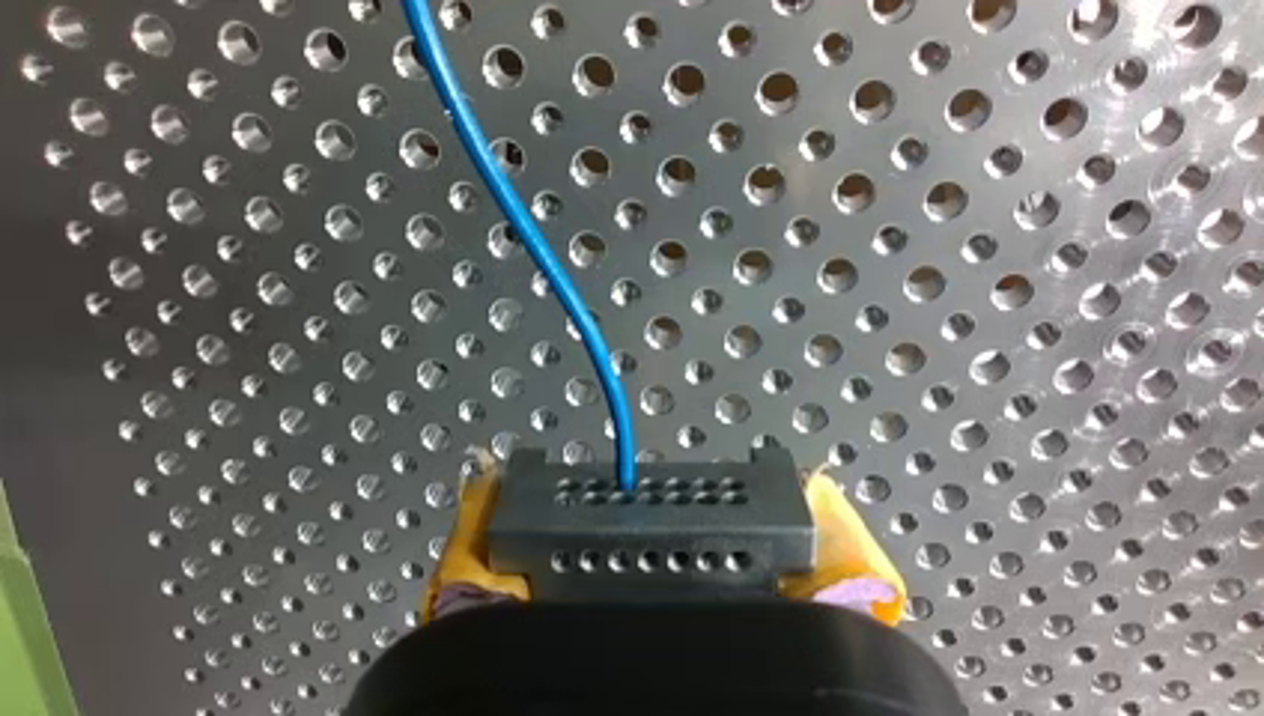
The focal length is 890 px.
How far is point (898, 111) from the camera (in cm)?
19.4
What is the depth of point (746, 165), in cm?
20.3
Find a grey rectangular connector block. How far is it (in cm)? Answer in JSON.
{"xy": [696, 538], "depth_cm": 11.9}
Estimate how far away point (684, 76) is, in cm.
19.8
